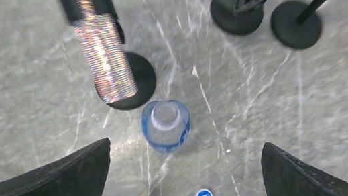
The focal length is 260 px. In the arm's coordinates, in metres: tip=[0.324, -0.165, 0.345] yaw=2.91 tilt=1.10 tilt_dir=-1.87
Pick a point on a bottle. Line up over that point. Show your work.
Bottle: pixel (165, 126)
Spot straight below the gripper: (170, 163)
Gap right in the image ≈ -0.011 m
Gap up in the image ≈ 0.034 m
Image right, in the arm's axes = (cos(yaw), sin(yaw)) = (cos(2.91), sin(2.91)) = (-0.973, 0.230)
Image up, in the arm's axes = (-sin(yaw), cos(yaw)) = (-0.230, -0.973)
Move = gap right * image right + gap up * image up = -0.011 * (-0.973, 0.230) + 0.034 * (-0.230, -0.973) = (0.003, -0.036) m
Goal = tip + move = (0.324, -0.165) + (0.003, -0.036) = (0.327, -0.201) m
Length of the move = sqrt(0.003^2 + (-0.036)^2) = 0.036 m
Already lined up (within 0.02 m)? 0.036 >= 0.02, so no
